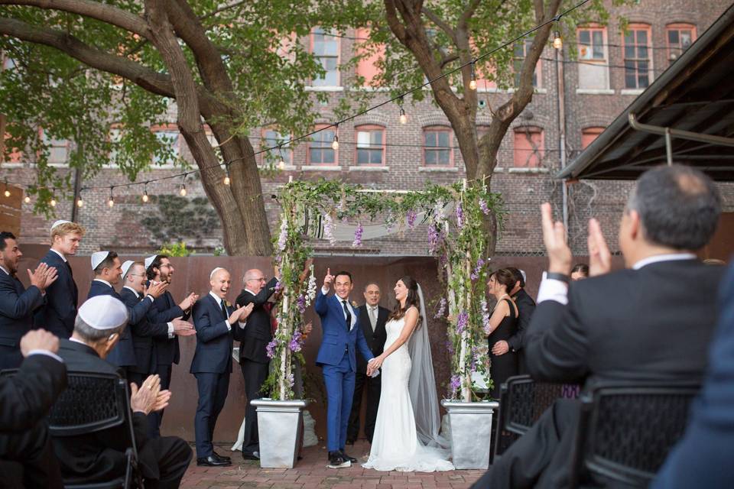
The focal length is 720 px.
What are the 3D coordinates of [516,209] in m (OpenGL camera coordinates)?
(4.78, 1.11, -23.02)

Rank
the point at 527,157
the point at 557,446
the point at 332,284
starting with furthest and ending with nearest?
1. the point at 527,157
2. the point at 332,284
3. the point at 557,446

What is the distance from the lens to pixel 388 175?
77.1 feet

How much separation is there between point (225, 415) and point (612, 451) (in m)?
8.03

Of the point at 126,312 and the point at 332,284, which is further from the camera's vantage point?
the point at 332,284

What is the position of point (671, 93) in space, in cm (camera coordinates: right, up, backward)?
(333, 165, -788)

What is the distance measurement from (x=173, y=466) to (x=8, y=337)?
286 centimetres

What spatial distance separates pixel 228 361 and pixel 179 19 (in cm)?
610

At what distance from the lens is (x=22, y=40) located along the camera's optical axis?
1193 cm

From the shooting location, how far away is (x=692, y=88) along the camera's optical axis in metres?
7.69

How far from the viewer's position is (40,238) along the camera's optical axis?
23.2 m

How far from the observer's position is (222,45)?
48.6 feet

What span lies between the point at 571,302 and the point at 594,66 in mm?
23553

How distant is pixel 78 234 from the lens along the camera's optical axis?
282 inches

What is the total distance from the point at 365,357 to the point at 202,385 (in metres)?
1.96

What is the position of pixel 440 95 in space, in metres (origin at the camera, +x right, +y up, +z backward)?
(1.22, 2.49, -12.09)

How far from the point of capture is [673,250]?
8.07ft

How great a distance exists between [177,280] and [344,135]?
14203mm

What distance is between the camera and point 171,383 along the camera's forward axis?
10.0 meters

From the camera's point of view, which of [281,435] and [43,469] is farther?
[281,435]

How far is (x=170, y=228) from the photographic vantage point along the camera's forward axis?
75.8 feet

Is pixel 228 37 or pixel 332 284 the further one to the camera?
pixel 228 37

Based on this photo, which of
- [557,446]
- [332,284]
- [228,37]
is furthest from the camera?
[228,37]
